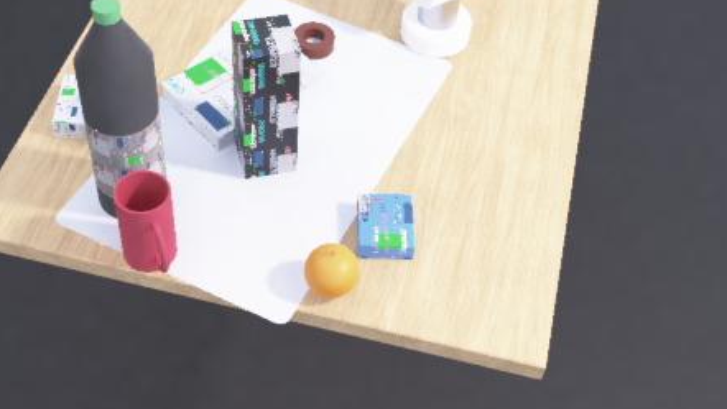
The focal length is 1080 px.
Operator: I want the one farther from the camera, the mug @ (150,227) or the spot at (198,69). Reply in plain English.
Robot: Measured from the camera, the farther of the mug @ (150,227) and the spot at (198,69) is the spot at (198,69).
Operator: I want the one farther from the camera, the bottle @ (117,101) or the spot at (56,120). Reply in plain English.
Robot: Measured from the camera, the farther of the bottle @ (117,101) and the spot at (56,120) is the spot at (56,120).
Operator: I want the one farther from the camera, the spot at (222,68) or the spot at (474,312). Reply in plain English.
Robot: Measured from the camera, the farther of the spot at (222,68) and the spot at (474,312) is the spot at (222,68).
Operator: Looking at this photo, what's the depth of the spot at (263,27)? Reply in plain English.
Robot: In camera coordinates, the spot at (263,27) has a depth of 1.27 m.
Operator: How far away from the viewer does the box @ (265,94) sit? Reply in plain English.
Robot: The estimated depth of the box @ (265,94) from the camera is 1.29 m.
